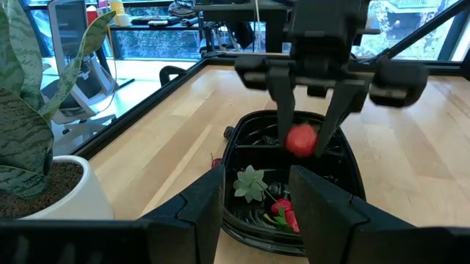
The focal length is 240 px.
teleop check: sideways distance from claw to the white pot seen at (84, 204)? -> Left 6.1 in
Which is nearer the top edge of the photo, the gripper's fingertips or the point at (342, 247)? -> The gripper's fingertips
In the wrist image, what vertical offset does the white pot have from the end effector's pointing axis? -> Down 3.3 in
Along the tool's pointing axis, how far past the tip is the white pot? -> 3.5 in
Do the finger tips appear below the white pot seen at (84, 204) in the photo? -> No
